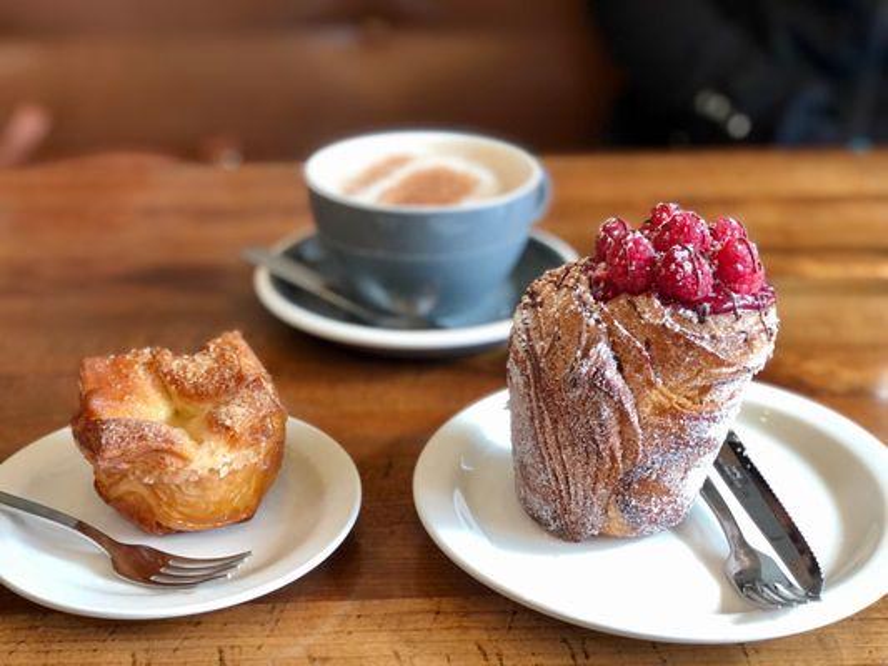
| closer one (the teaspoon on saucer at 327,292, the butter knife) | the butter knife |
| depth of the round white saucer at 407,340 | 68 cm |
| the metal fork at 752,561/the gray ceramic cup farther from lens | the gray ceramic cup |
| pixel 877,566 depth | 54 cm |
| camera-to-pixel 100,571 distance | 55 cm |
